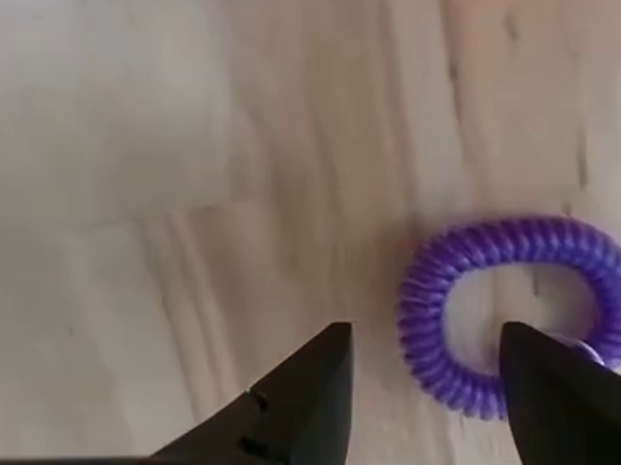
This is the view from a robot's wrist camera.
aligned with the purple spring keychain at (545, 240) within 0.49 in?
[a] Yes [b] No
b
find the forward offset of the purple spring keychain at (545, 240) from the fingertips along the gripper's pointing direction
1.6 cm.
